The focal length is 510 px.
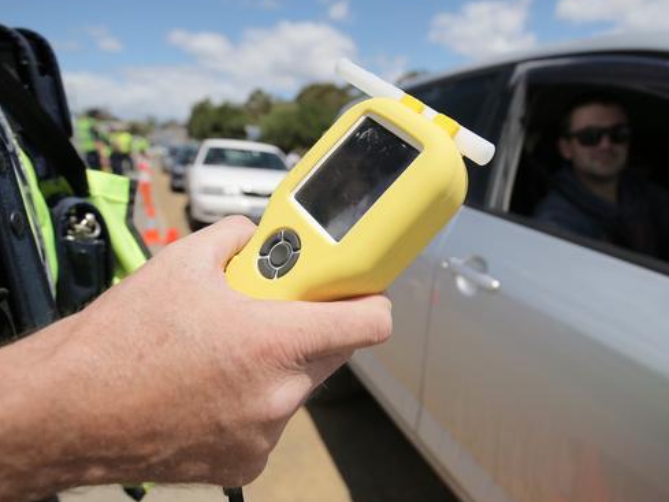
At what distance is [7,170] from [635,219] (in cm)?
206

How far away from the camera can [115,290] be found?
0.56m

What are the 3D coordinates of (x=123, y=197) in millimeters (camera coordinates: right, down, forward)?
(-487, -124, 1168)

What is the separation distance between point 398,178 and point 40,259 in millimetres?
626

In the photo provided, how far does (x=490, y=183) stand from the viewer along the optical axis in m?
1.92

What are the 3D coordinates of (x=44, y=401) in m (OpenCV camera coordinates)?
(-0.26, 0.13, 0.46)

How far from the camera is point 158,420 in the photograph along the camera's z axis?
502 millimetres

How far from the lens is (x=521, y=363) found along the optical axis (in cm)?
140

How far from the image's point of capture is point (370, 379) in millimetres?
2331

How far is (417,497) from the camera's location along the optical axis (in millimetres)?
2263

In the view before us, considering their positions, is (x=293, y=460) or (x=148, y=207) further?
(x=148, y=207)

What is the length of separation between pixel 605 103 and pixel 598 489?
4.99 ft

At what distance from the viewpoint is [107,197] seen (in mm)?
1123

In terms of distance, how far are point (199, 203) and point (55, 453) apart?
295 inches

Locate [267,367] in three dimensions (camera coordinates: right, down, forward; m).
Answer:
(-0.07, 0.12, 0.52)

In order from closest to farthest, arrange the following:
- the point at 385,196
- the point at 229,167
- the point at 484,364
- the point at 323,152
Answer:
1. the point at 385,196
2. the point at 323,152
3. the point at 484,364
4. the point at 229,167

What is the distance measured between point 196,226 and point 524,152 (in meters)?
7.07

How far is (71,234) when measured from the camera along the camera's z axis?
106 centimetres

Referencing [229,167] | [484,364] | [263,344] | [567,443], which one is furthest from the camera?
[229,167]

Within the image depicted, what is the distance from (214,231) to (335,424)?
2366mm

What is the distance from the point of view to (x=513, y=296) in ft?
4.87

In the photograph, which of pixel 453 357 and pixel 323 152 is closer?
pixel 323 152

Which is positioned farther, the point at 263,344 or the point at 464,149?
the point at 464,149
